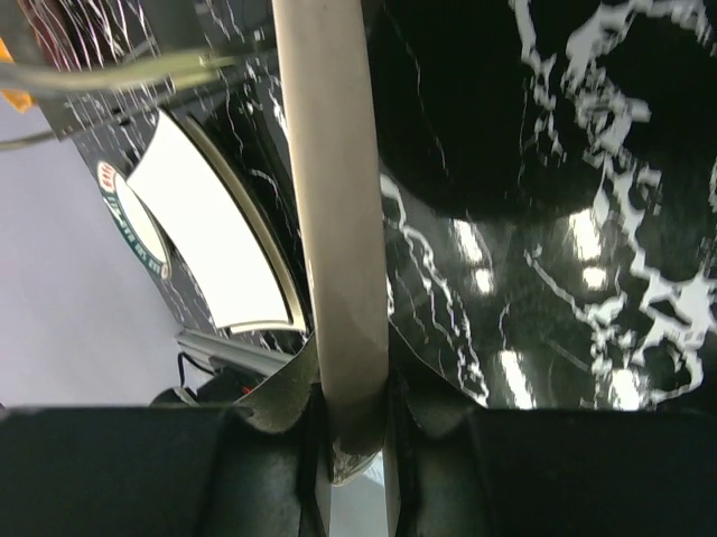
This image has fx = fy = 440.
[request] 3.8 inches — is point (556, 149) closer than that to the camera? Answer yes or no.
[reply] No
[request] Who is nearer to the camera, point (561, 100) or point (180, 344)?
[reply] Point (561, 100)
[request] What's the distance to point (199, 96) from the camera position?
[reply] ~15.2 inches
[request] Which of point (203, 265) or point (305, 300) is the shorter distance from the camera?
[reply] Point (305, 300)
